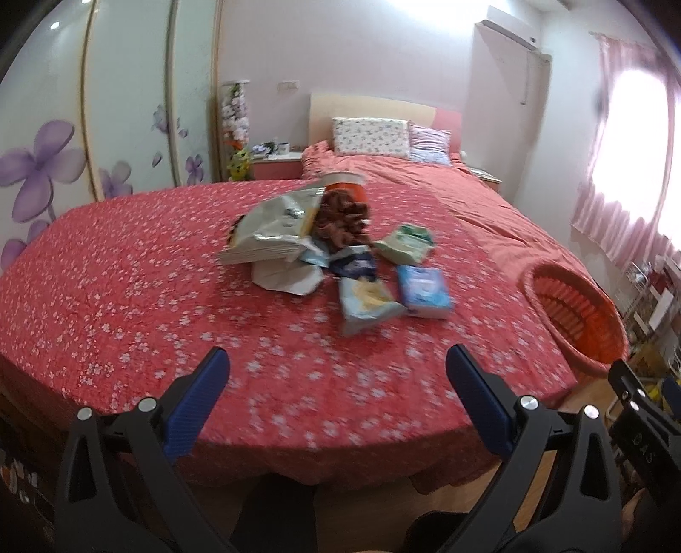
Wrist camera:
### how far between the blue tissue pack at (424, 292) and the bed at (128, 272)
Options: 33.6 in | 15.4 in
15.4 in

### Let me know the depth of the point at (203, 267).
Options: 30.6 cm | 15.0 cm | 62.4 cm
30.6 cm

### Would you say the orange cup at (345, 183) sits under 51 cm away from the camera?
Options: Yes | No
Yes

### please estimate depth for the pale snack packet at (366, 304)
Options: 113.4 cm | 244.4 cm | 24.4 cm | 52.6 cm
24.4 cm

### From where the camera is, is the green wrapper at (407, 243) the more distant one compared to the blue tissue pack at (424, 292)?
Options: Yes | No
Yes

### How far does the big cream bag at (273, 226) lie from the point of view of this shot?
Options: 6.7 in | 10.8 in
10.8 in

